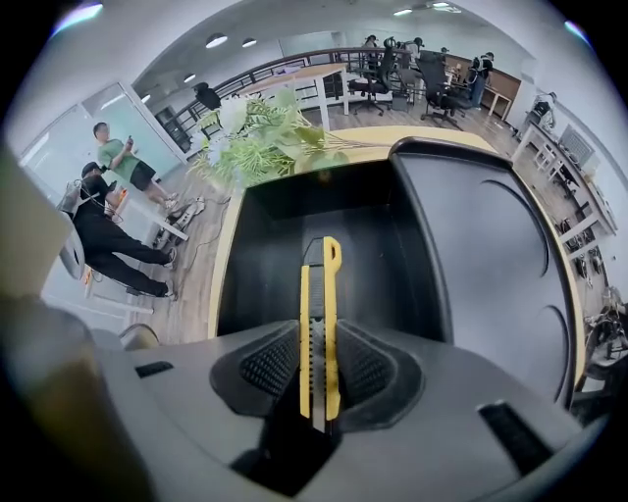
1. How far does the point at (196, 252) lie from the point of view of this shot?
115.2 cm.
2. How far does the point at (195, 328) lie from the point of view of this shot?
88.4 cm.
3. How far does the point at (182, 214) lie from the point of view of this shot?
132.4 cm.
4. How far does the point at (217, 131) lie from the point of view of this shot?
231.3 cm.
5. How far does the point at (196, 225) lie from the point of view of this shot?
129.9 cm.
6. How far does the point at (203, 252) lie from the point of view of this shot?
113.2 cm.
